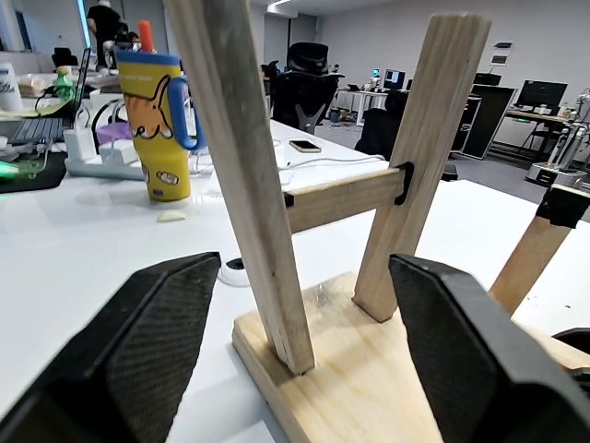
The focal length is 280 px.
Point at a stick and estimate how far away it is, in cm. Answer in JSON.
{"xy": [457, 36], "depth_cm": 17.1}
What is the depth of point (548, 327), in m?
0.284
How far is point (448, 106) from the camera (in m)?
0.178
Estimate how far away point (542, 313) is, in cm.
30.2
